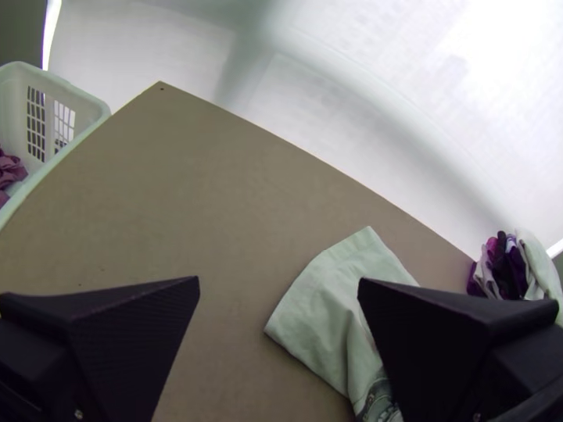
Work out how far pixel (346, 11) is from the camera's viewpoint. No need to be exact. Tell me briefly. Approximately 381 mm.
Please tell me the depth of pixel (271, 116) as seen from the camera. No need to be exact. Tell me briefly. Roughly 568 mm from the viewpoint.
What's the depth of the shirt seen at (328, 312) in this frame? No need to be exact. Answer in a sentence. The camera is 295 mm from the shirt seen at (328, 312).
